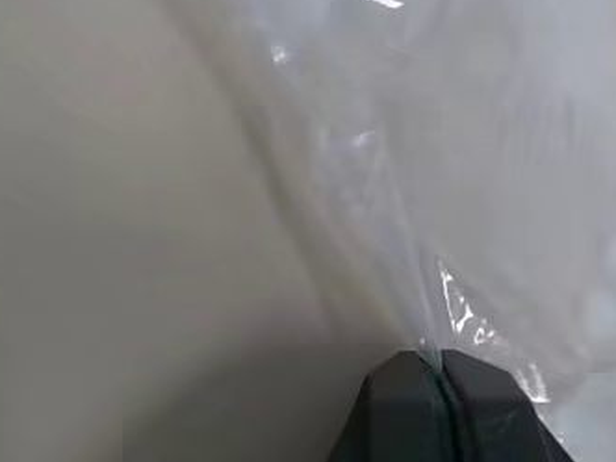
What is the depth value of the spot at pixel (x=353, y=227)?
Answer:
It's 9.9 cm away.
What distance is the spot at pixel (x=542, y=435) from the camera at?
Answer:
Estimated at 6.9 cm.
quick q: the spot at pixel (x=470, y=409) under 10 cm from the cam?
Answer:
Yes
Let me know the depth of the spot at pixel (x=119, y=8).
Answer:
I'd say 8.9 cm.
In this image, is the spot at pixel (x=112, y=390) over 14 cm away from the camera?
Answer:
No
